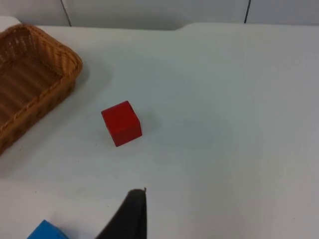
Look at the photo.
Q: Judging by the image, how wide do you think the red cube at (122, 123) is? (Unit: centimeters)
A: 5.1
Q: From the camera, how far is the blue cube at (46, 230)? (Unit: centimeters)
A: 40.4
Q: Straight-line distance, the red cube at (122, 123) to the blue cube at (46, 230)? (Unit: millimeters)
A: 187
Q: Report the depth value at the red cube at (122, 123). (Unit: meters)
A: 0.483
